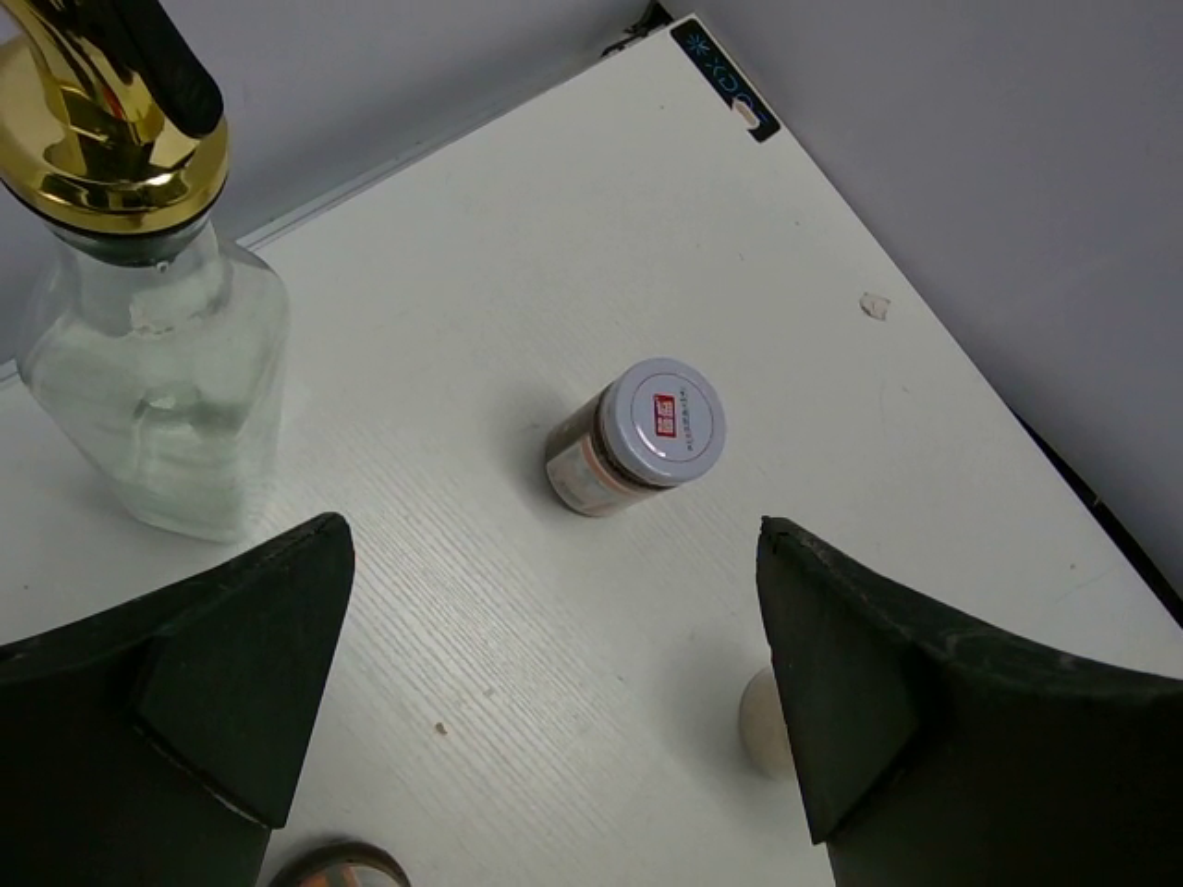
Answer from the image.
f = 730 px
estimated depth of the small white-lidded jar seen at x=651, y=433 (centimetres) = 33.7
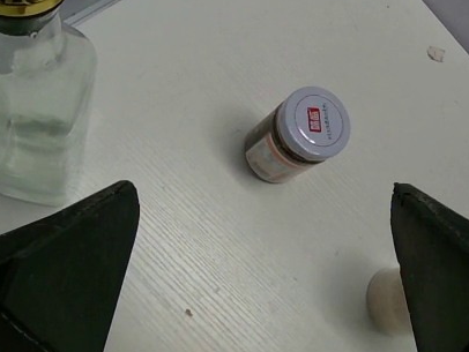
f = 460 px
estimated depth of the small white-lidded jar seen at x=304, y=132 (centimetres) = 35.8
